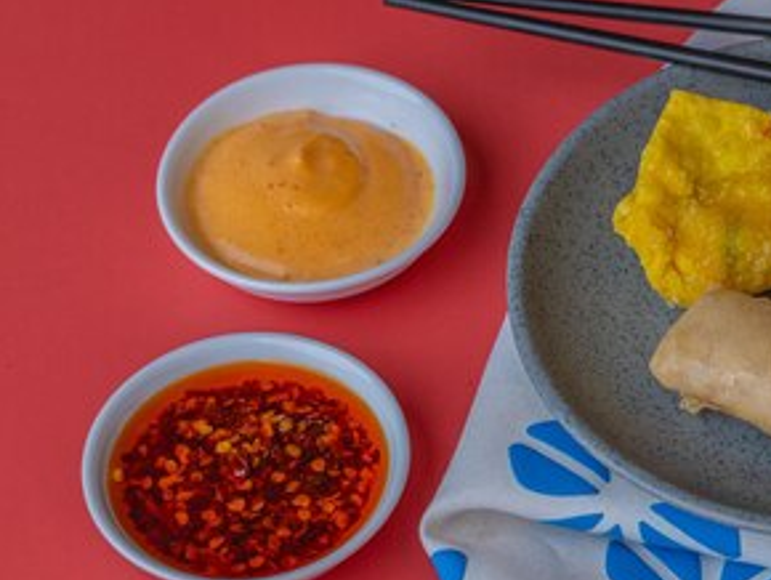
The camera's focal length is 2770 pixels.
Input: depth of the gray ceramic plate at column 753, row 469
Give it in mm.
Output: It's roughly 628 millimeters from the lens.
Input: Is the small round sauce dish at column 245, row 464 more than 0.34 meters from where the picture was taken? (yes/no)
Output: Yes.
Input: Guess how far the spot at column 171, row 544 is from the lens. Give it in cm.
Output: About 62.5 centimeters from the camera.
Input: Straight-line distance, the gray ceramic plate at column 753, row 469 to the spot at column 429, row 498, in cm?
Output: Roughly 7.8 centimeters in a straight line.
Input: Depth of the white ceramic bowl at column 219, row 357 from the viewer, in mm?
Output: 654 millimeters, roughly.
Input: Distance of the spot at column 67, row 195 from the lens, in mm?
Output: 704 millimeters, roughly.
